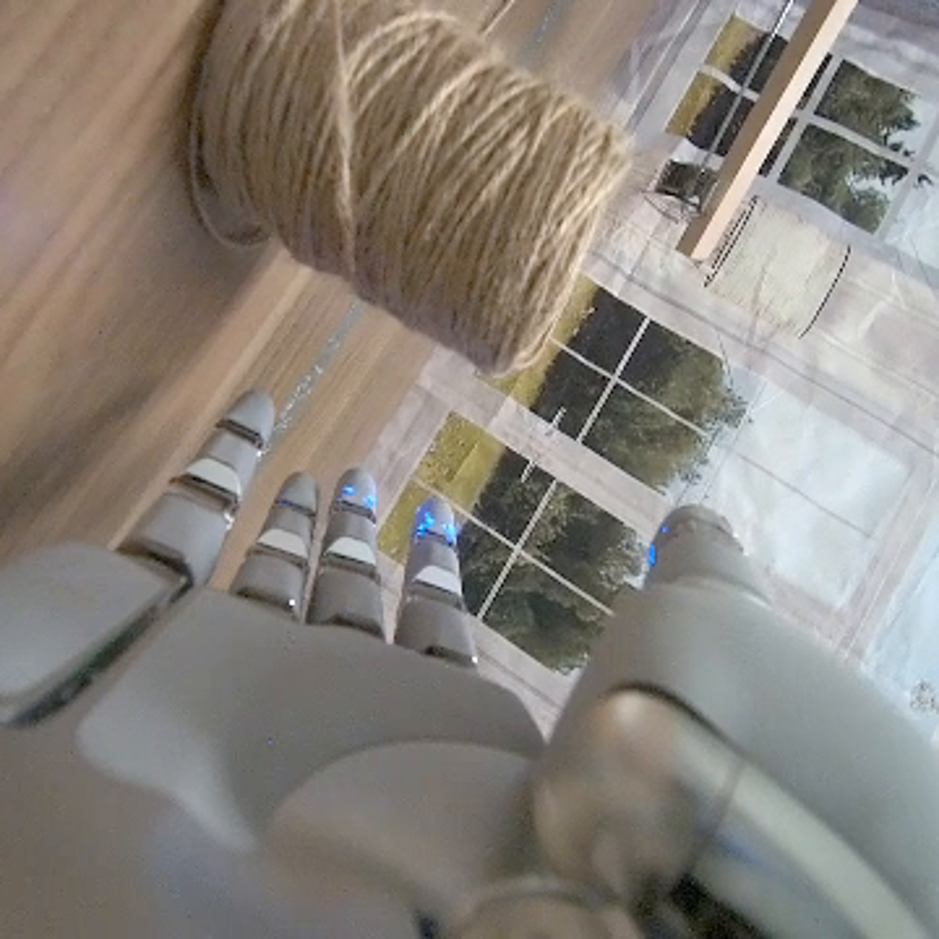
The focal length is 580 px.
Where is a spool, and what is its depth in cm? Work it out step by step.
Pixel: (405, 163)
Edges: (205, 58), (586, 253)
Span in pixels = √((586 − 205)² + (253 − 58)²) = 428 px
Actual span ≈ 10.3 cm
Distance from the camera = focal length × actual span / span in pixels = 580 × 10.3 / 428 = 14.0 cm
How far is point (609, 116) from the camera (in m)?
0.647
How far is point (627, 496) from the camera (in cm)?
57.2
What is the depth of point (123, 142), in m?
0.139
